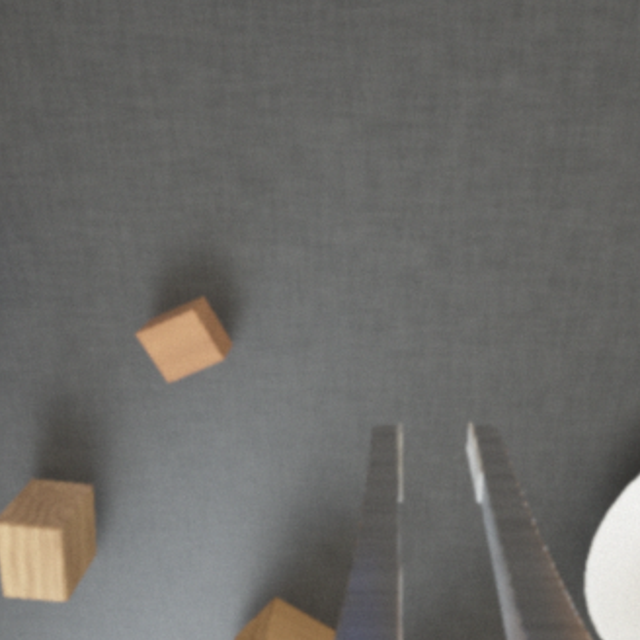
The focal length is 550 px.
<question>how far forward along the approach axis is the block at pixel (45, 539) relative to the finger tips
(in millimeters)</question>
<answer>51 mm</answer>
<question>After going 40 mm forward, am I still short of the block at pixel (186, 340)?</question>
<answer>Yes</answer>
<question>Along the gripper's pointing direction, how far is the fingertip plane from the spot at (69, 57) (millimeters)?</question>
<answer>76 mm</answer>
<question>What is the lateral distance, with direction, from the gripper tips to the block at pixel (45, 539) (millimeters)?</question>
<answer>136 mm left</answer>
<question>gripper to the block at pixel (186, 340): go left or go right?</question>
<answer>Left</answer>
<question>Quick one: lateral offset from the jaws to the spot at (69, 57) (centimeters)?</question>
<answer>10.8 cm left</answer>
